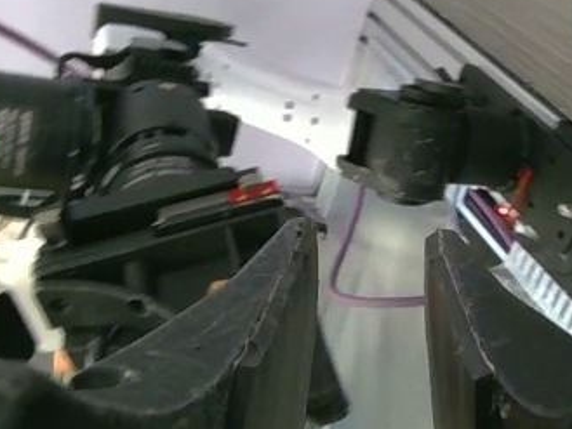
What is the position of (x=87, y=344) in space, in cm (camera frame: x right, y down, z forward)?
(-7.7, 5.0, 31.5)

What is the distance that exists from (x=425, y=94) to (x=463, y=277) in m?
0.43

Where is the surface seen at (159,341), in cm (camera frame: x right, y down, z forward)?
(-1.4, 1.4, 8.8)

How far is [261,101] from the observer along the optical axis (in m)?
0.58

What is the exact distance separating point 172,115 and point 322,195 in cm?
55.8

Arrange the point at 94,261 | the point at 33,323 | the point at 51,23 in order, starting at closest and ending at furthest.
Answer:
the point at 94,261
the point at 33,323
the point at 51,23

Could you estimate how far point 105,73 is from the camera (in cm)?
42.3

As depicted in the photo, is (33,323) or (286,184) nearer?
(33,323)

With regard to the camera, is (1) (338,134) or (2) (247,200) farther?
(1) (338,134)

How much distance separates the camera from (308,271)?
0.12 meters

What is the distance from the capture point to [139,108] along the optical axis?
14.65 inches

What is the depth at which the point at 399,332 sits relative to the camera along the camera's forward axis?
74.1 cm

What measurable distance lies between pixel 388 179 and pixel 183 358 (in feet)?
1.49

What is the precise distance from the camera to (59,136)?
35.8 cm

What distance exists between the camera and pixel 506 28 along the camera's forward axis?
606 mm

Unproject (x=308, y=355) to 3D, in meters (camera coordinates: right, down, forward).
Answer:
(0.004, 0.023, 0.130)

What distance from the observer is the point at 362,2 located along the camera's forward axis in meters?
0.81

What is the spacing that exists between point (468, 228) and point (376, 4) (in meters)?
0.30

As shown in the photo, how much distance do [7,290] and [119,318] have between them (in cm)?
5.5

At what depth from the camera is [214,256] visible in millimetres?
310

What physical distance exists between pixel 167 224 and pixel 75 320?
0.163 feet

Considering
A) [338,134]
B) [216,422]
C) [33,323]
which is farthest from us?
[338,134]

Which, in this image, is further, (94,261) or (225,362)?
(94,261)
